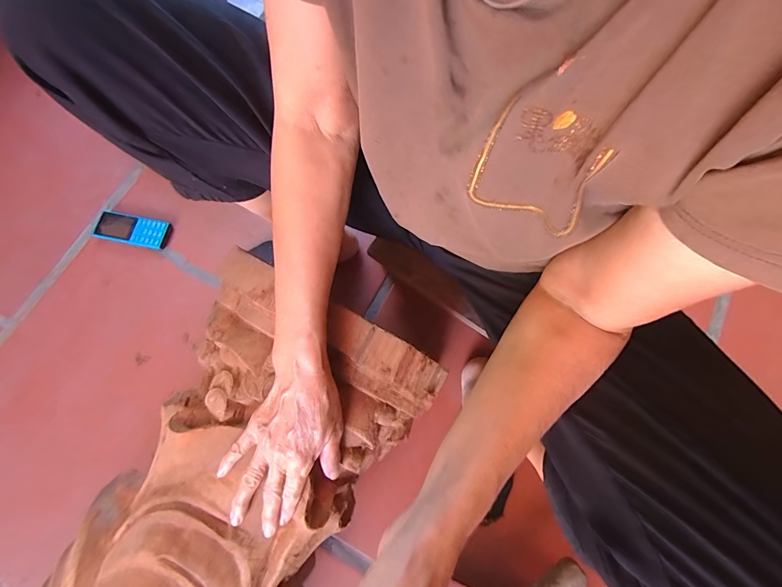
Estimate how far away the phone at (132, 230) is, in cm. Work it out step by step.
Edges: (96, 222), (169, 237)
Actual size across the view ≈ 13.1 cm
Size in the image = √((169 − 96)² + (237 − 222)²) = 75 px
Focal length ≈ 360 px
Depth = focal length × actual size / size in the image = 360 × 13.1 / 75 = 62.9 cm
